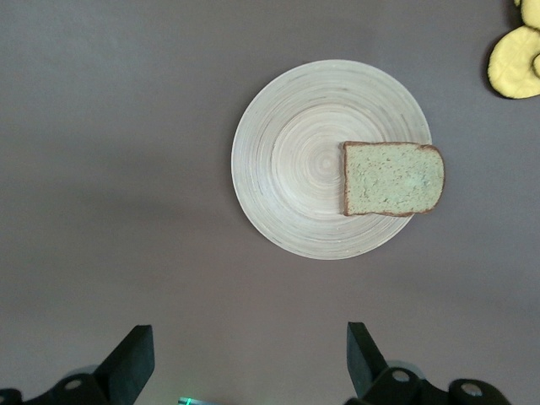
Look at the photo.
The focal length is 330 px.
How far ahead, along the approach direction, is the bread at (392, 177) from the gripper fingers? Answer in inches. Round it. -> About 13 in
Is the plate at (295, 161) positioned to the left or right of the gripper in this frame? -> Right
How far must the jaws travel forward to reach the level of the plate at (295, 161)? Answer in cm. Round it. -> About 37 cm
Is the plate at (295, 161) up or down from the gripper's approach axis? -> Up
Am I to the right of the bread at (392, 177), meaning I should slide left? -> No
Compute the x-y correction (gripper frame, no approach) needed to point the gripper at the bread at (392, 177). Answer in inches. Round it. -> 7 in right, 3 in up
